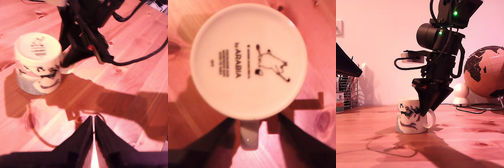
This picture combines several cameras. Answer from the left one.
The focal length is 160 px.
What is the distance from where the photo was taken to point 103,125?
0.354 feet

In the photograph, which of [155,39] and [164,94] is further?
[155,39]

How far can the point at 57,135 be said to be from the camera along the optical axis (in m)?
0.260

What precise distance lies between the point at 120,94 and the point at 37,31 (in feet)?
0.856

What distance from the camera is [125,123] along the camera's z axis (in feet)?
0.968

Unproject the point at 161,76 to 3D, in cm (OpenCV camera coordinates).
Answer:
(19.4, -1.8, 39.2)

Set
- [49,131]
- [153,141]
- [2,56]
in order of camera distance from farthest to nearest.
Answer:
[2,56] → [153,141] → [49,131]

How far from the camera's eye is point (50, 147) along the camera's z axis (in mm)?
247

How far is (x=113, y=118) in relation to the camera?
297mm

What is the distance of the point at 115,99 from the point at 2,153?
0.216 meters

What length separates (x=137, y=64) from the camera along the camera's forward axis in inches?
15.89

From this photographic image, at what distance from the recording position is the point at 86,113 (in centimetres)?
29.4

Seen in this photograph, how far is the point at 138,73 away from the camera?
385 millimetres

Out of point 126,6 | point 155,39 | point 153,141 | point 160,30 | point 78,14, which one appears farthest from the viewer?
point 126,6

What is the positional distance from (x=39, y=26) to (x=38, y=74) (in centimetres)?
22.1

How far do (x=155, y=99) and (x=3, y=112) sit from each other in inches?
11.87

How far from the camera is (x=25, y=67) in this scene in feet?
0.813

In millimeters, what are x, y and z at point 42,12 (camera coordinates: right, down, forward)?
(-120, -207, 467)

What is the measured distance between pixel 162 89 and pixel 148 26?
269 millimetres

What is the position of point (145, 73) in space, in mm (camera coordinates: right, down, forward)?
(152, -27, 389)

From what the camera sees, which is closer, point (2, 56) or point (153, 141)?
point (153, 141)

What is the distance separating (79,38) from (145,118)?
0.200 metres

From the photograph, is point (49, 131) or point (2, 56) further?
point (2, 56)
